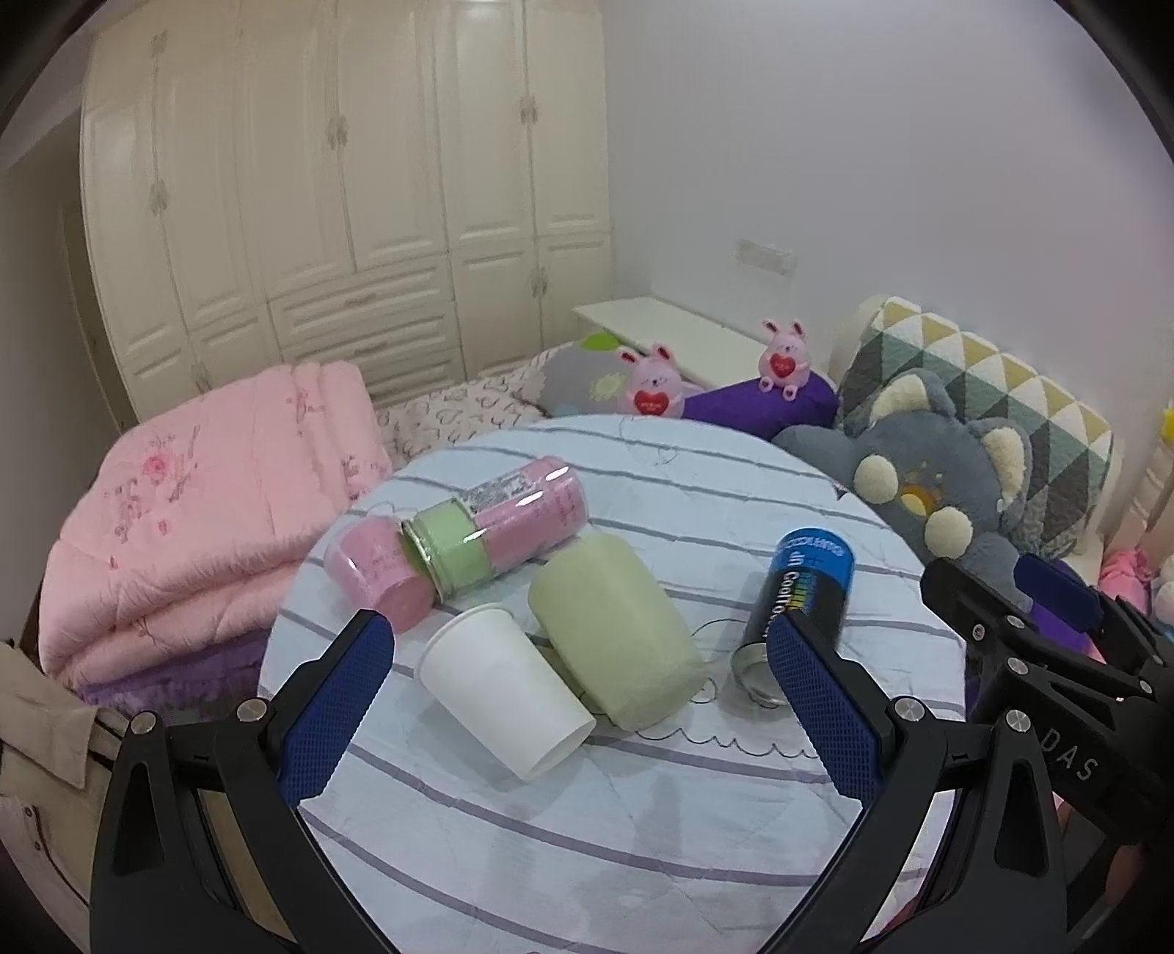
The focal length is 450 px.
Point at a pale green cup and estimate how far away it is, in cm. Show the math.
Position in the image: (617, 630)
Edge pixels: (567, 666), (667, 596)
Span in the image = √((667 − 567)² + (666 − 596)²) = 122 px
Physical span ≈ 7.0 cm
Distance from the camera = focal length × physical span ÷ span in the image = 450 × 7.0 ÷ 122 = 25.8 cm
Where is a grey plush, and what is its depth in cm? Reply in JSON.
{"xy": [939, 459], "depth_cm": 61.7}
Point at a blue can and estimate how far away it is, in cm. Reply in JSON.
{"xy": [808, 574], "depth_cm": 25.7}
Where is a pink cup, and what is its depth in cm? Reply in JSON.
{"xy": [376, 571], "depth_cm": 28.3}
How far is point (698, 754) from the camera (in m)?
0.225
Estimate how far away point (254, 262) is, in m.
1.284
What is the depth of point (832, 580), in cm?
25.3
